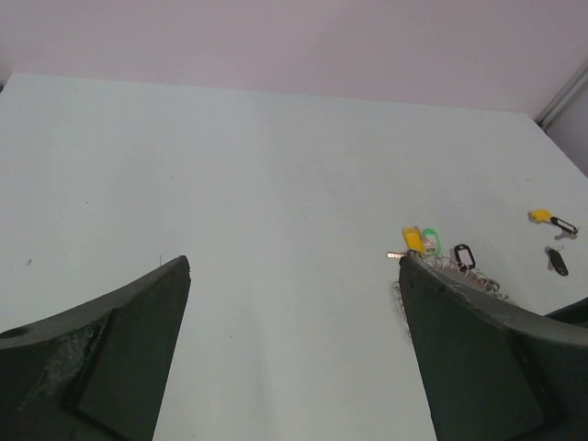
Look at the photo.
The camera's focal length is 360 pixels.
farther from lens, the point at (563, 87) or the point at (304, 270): the point at (563, 87)
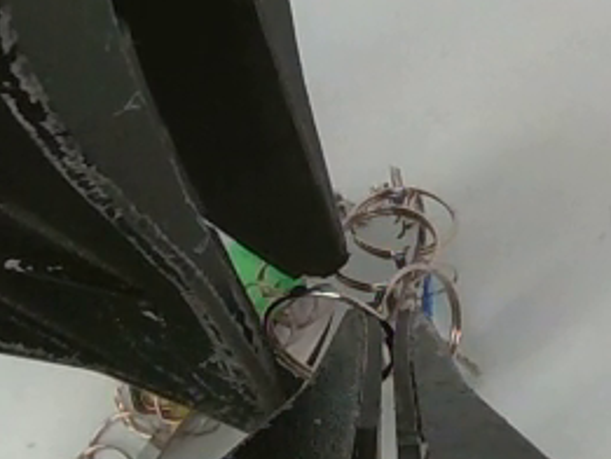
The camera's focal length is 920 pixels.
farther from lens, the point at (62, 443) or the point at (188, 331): the point at (62, 443)
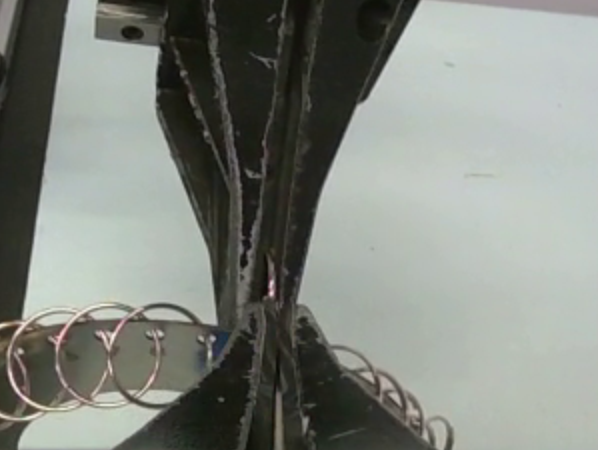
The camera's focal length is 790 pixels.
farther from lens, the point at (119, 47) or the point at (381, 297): the point at (119, 47)
